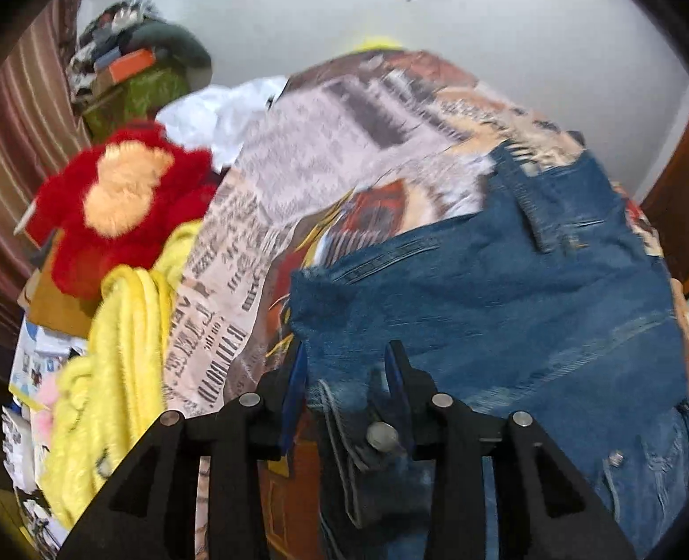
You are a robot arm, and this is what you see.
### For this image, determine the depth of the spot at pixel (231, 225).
Somewhere near 245 mm.

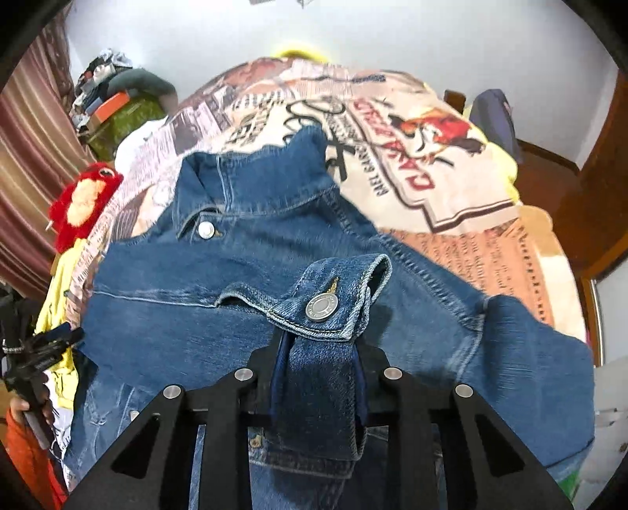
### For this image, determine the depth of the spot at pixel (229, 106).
Somewhere near 446 mm.

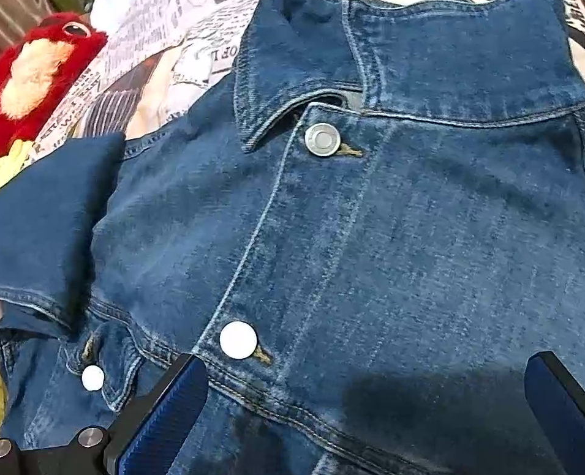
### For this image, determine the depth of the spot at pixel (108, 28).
Somewhere near 520 mm.

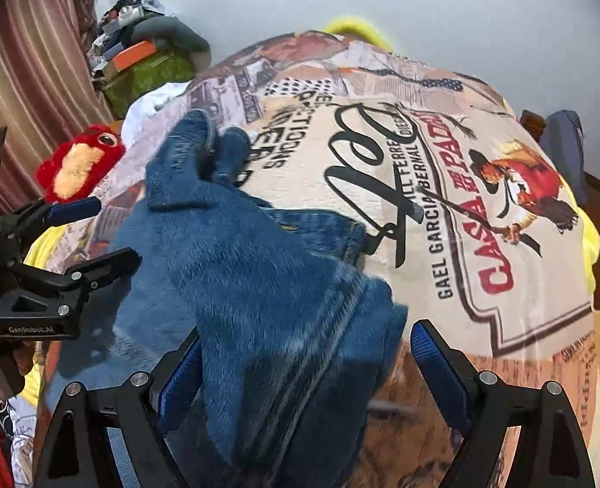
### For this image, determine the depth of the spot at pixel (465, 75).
Somewhere near 405 mm.

